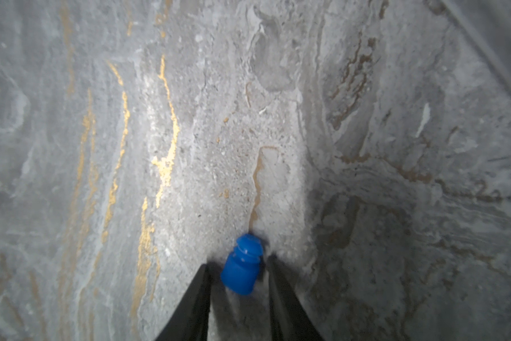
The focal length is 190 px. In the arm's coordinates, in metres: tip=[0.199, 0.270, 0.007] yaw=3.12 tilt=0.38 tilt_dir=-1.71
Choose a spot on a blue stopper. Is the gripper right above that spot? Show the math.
Blue stopper: pixel (241, 268)
Going straight down, the gripper lands at: (243, 275)
Error right in the image ~ -0.001 m
Error up in the image ~ 0.010 m
Image right, in the arm's axes = (cos(yaw), sin(yaw)) = (cos(3.12), sin(3.12)) = (-1.000, 0.022)
Image up, in the arm's axes = (-sin(yaw), cos(yaw)) = (-0.022, -1.000)
Move = error right * image right + error up * image up = -0.001 * (-1.000, 0.022) + 0.010 * (-0.022, -1.000) = (0.001, -0.010) m
New position = tip + move = (0.199, 0.270) + (0.001, -0.010) = (0.200, 0.260) m
Length of the move = sqrt(0.001**2 + (-0.010)**2) = 0.010 m
Lined up (within 0.02 m)? 0.010 < 0.02, so yes
